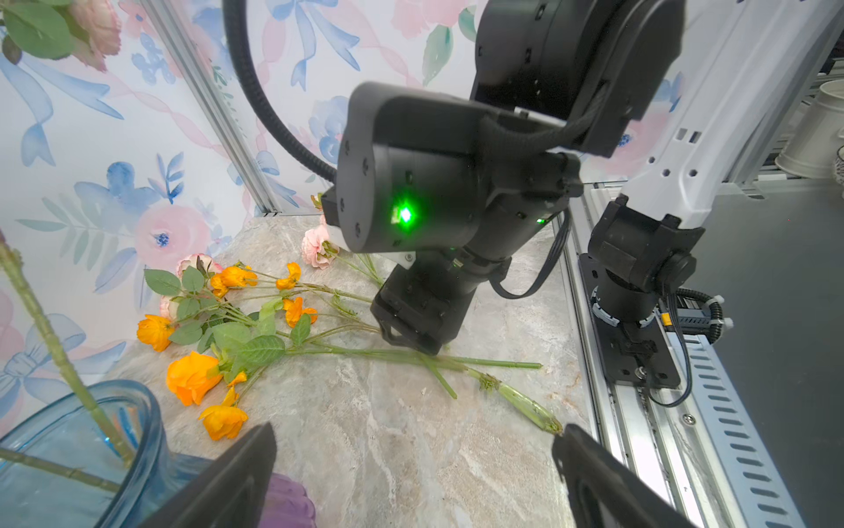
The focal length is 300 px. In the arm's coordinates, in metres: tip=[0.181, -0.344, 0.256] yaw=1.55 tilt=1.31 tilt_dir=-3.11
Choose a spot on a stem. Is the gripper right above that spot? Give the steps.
Stem: pixel (103, 420)
Going straight down, the gripper lands: below the picture
Offset right in the picture ~ -0.186 m
Offset up in the picture ~ 0.037 m
Picture right, in the arm's axes = (cos(yaw), sin(yaw)) = (cos(1.55), sin(1.55)) = (0.021, 1.000)
Picture up, in the arm's axes = (-sin(yaw), cos(yaw)) = (-1.000, 0.021)
Move = offset right * picture right + offset up * picture up = -0.186 * (0.021, 1.000) + 0.037 * (-1.000, 0.021) = (-0.041, -0.185) m
Target = tip + move = (0.181, -0.344) + (-0.041, -0.185) = (0.140, -0.529) m
Distance to move = sqrt((-0.041)**2 + (-0.185)**2) = 0.189 m
Lined up (within 0.02 m)? 0.189 >= 0.02, so no
